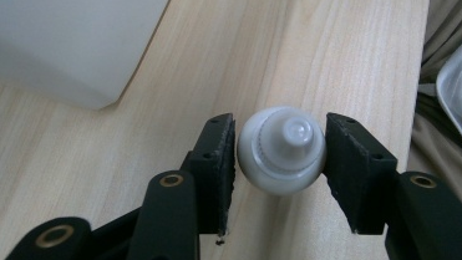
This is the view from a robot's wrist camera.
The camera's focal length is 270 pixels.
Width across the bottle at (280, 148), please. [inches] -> I'd put it at 1.2 in.
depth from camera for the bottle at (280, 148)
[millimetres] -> Roughly 81 mm from the viewpoint.
